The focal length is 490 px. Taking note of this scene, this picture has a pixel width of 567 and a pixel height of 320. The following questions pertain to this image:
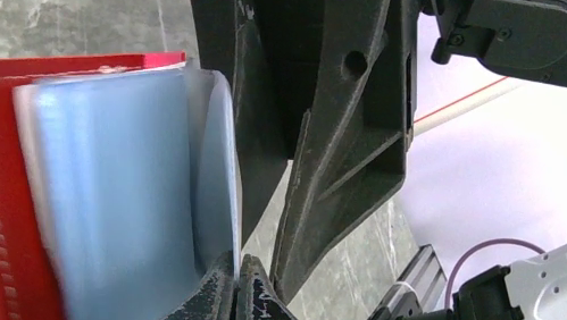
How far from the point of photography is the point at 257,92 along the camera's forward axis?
189mm

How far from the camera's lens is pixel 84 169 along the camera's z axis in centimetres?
12.4

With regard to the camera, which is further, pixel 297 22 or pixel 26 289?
pixel 297 22

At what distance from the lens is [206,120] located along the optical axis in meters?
0.159

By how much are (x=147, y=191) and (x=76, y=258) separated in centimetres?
2.8

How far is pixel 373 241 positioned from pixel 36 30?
0.441m

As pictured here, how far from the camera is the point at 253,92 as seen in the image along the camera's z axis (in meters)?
0.186

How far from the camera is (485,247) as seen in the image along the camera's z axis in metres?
0.762

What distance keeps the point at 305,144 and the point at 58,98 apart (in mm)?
75

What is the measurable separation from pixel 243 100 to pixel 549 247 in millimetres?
692

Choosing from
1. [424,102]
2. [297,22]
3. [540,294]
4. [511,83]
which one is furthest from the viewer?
[424,102]

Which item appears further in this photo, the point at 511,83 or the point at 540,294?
the point at 511,83

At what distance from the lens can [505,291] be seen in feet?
1.531

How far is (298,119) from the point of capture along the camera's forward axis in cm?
20.7

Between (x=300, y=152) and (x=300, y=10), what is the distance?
56mm

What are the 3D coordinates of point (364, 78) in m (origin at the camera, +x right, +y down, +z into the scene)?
(0.025, -0.025, 0.158)

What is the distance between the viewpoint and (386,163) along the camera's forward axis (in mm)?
199

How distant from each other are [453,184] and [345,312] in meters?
0.378

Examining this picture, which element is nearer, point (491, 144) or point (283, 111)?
point (283, 111)

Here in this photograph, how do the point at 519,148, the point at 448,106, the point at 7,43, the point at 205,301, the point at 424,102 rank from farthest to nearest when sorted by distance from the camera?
the point at 424,102 → the point at 519,148 → the point at 448,106 → the point at 7,43 → the point at 205,301

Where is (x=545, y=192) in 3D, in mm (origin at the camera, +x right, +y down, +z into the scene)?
(375, 47, 714)

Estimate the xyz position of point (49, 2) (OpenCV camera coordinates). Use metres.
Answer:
(-0.146, -0.097, 0.307)

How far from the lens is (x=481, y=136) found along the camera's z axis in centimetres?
74.2
